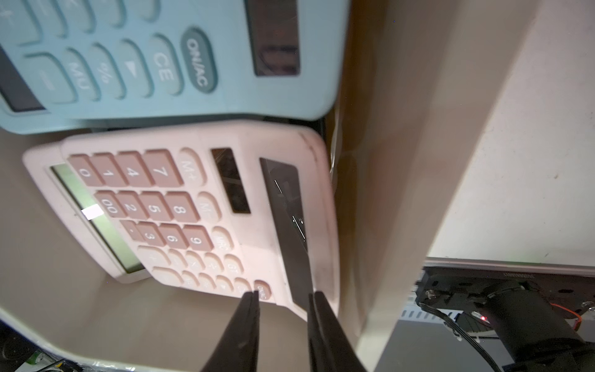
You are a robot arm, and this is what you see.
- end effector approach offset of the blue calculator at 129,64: 2.8 centimetres
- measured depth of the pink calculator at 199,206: 11.2 centimetres
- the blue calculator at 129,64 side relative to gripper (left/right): left
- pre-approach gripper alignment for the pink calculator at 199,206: left by 4.9 centimetres; up by 2.8 centimetres
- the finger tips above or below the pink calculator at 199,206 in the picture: below
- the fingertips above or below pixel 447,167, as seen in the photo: below
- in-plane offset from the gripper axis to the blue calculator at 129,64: left by 6.2 centimetres; up by 9.1 centimetres
